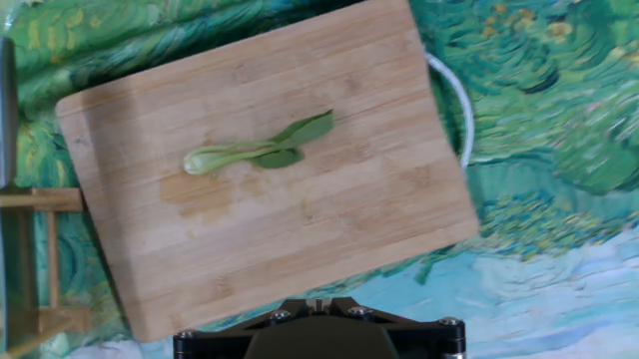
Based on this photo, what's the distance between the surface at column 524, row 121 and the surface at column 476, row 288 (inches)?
6 inches

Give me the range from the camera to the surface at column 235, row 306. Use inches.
16 inches

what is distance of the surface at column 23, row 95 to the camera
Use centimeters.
40 centimeters

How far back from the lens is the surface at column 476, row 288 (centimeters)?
43 centimeters

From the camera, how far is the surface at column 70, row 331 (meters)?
0.42 meters

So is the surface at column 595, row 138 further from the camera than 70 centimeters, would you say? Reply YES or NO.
NO

